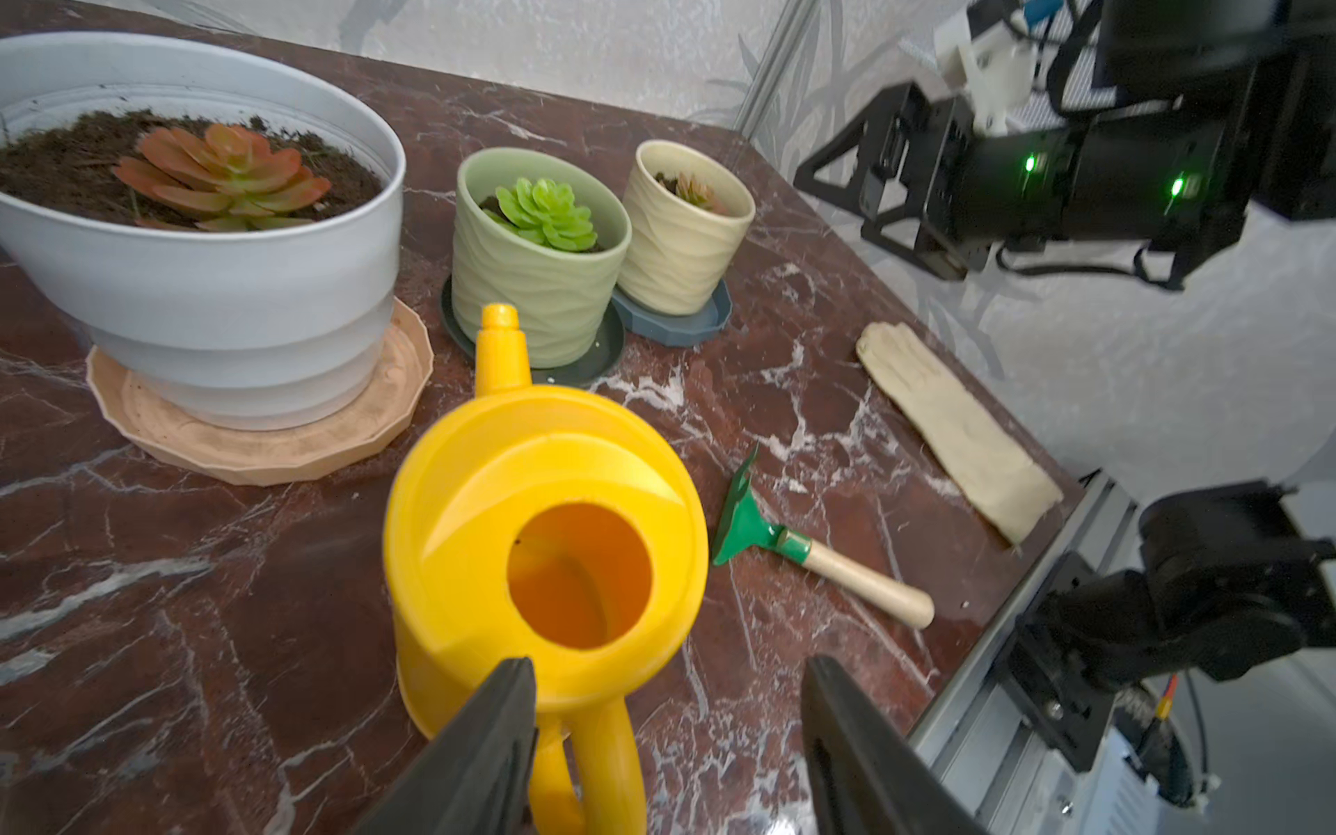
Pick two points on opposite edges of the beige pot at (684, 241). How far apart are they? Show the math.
True size ≈ 13.8 cm
Edges: (638, 301), (708, 156)
Size in pixels = √((708 − 638)² + (301 − 156)²) = 161 px
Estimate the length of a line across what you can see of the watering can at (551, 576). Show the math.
True size ≈ 8.6 cm
Edges: (384, 536), (697, 612)
Size in pixels = √((697 − 384)² + (612 − 536)²) = 322 px
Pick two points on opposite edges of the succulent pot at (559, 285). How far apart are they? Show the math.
True size ≈ 9.3 cm
Edges: (454, 231), (613, 285)
Size in pixels = √((613 − 454)² + (285 − 231)²) = 168 px
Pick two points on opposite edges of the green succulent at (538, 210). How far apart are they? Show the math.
True size ≈ 5.7 cm
Edges: (496, 198), (592, 226)
Size in pixels = √((592 − 496)² + (226 − 198)²) = 100 px
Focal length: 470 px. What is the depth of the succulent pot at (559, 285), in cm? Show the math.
Depth = focal length × true size ÷ size in pixels = 470 × 9.3 ÷ 168 = 26.0 cm
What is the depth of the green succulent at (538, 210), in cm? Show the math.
Depth = focal length × true size ÷ size in pixels = 470 × 5.7 ÷ 100 = 26.8 cm
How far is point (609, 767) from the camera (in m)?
0.124
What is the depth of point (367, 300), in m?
0.202
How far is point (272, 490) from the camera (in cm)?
22.0
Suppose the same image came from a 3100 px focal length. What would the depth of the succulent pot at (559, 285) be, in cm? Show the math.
Depth = focal length × true size ÷ size in pixels = 3100 × 9.3 ÷ 168 = 171.6 cm
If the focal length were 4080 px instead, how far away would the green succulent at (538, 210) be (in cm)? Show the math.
Depth = focal length × true size ÷ size in pixels = 4080 × 5.7 ÷ 100 = 232.6 cm
